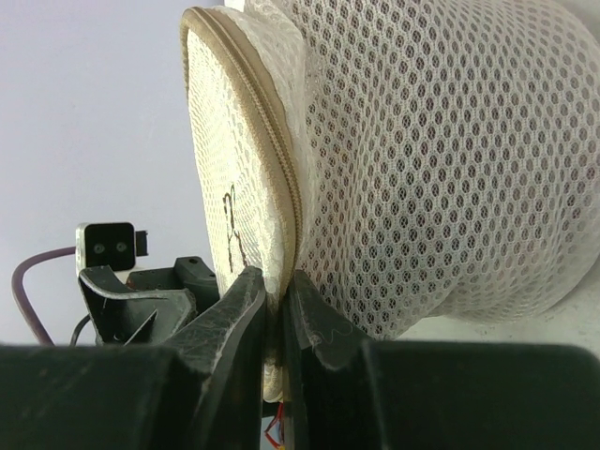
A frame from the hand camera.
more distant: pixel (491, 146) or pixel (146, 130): pixel (146, 130)
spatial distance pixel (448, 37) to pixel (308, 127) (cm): 5
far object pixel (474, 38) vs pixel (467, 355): pixel (474, 38)
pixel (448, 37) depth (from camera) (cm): 13
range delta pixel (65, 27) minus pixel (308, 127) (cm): 60
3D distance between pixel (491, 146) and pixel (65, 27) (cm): 85
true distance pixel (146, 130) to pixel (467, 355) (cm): 83
